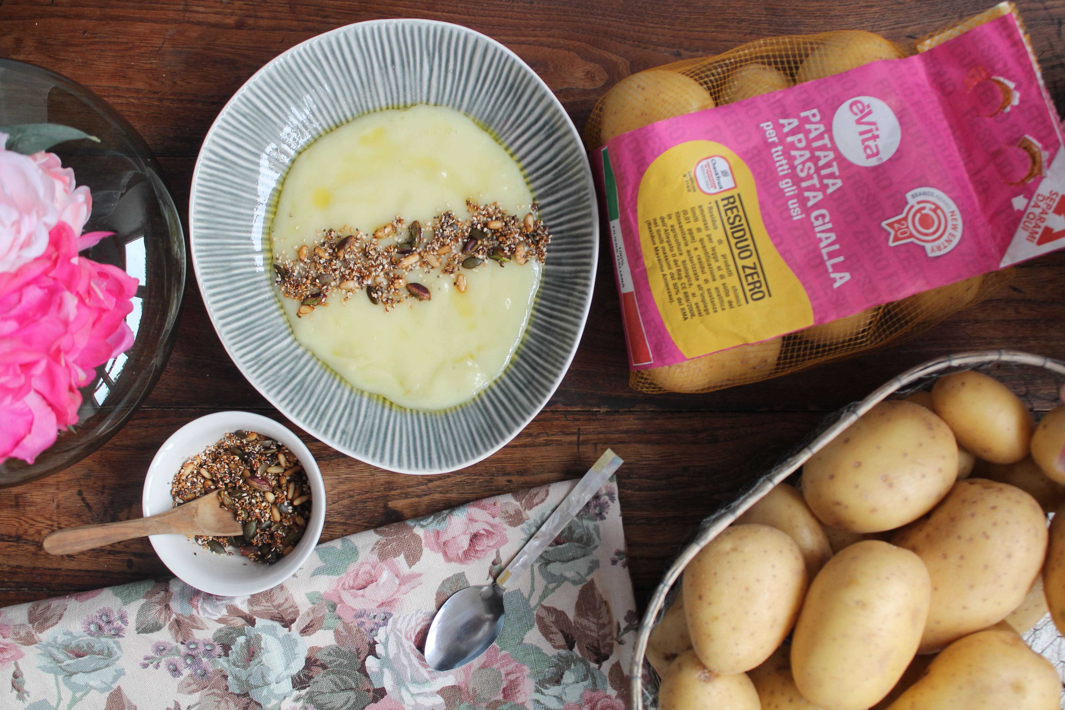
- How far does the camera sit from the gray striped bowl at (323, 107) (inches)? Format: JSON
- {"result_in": 16.9}
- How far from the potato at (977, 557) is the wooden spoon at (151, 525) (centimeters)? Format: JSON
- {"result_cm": 38.8}
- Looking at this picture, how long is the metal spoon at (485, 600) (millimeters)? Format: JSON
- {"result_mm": 155}
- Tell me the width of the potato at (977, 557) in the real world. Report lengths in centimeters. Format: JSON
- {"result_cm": 6.0}
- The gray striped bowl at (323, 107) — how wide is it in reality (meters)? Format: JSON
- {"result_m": 0.212}
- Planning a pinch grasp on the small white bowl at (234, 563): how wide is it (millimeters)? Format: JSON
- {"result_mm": 93}
